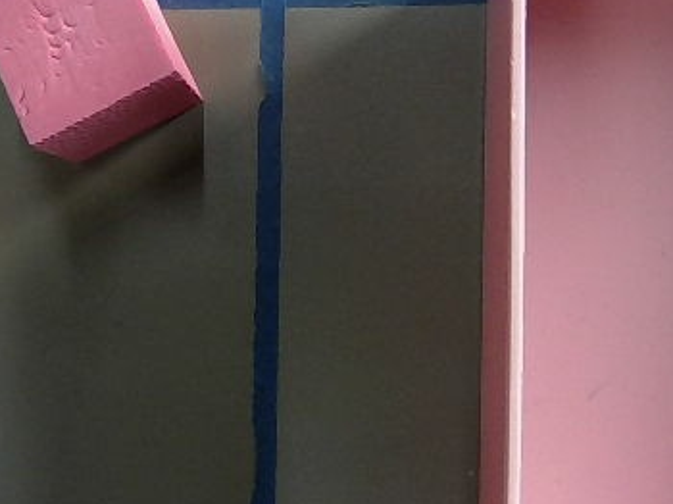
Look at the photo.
Q1. Guess how far point column 49, row 481 is from the lens. Answer in inches. A rough figure will do. Format: JSON
A1. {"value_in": 14}

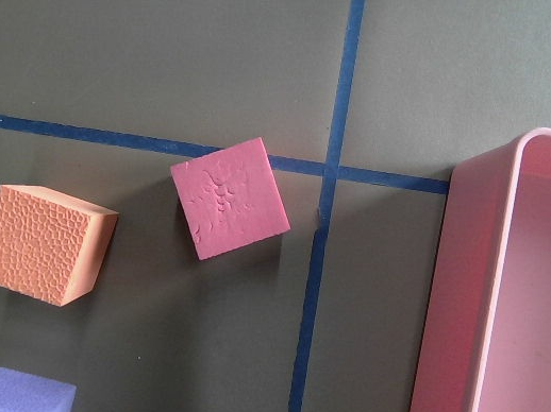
Q2. Guess how far point column 56, row 205 is from the lens. Answer in inches. A rough figure will do. Format: JSON
A2. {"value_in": 12}

